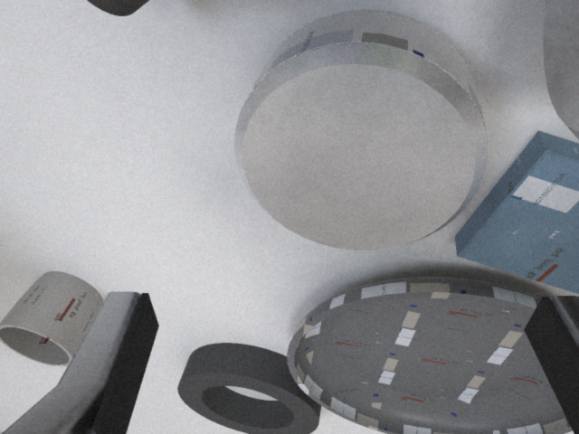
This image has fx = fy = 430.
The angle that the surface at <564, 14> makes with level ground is 90°.
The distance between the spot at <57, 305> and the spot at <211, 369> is 11.2cm.
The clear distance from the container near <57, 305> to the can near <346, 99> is 18.5cm.
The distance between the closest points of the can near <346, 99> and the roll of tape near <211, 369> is 16.2cm.
